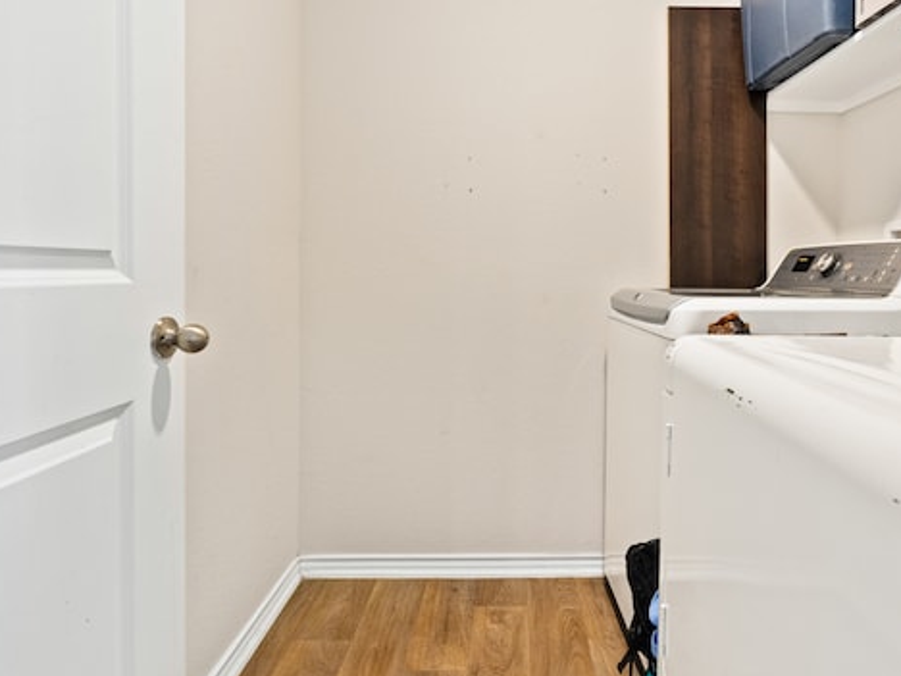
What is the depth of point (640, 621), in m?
1.177
